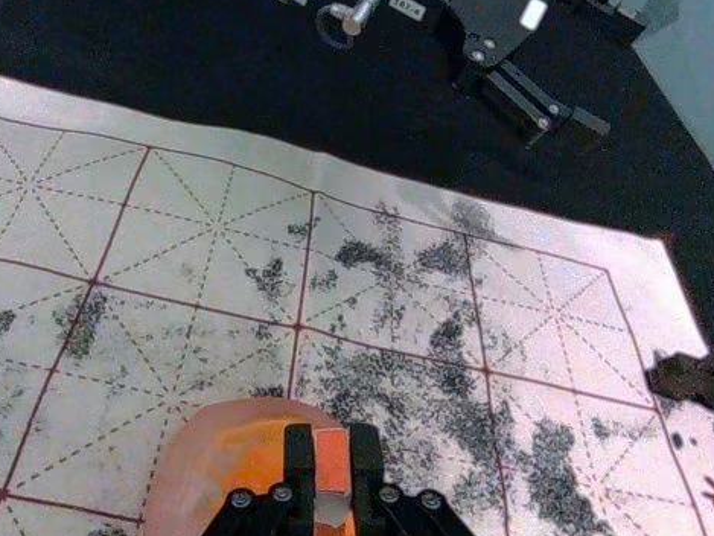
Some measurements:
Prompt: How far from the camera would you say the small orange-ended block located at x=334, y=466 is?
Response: 15.8 cm.

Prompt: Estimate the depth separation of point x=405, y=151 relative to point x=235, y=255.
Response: Around 10.9 cm deeper.

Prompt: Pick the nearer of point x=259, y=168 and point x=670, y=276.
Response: Point x=259, y=168 sits closer.

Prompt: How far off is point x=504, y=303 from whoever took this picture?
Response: 34.8 cm.

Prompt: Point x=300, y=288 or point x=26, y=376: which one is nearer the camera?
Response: Looks like point x=26, y=376.

